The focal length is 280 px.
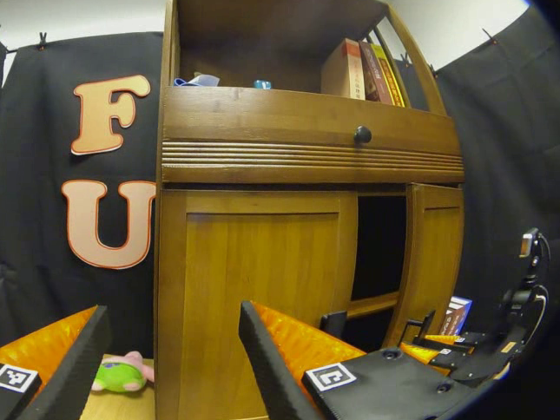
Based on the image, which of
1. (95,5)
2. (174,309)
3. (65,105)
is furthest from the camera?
(95,5)

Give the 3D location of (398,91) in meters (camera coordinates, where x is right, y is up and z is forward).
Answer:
(0.333, 0.310, 0.607)

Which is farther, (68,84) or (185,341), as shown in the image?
(68,84)

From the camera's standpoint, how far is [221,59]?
0.729 m

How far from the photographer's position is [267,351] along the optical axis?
0.353ft

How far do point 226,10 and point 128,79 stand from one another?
1.418ft

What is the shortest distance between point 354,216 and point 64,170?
2.664ft

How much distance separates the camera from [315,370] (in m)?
0.087

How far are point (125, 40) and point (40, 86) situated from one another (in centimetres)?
40.4

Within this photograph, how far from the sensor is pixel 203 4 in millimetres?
535

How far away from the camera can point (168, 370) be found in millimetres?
320

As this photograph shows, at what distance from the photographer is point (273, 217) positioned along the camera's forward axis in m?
0.367

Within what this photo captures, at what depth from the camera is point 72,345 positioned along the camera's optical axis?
8.1 cm

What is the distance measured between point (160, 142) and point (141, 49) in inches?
31.90

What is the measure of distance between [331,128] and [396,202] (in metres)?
0.174

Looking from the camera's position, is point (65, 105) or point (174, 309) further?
point (65, 105)

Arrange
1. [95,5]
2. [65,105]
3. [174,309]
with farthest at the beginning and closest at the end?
[95,5], [65,105], [174,309]

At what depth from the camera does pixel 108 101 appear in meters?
0.702

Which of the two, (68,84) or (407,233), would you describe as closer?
(407,233)

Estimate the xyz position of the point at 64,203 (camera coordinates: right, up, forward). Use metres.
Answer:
(-0.642, 0.009, 0.656)

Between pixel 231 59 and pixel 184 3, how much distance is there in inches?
10.00

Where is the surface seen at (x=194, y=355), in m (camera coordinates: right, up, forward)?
(-0.096, -0.236, 0.332)

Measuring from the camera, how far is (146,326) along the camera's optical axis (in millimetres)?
752
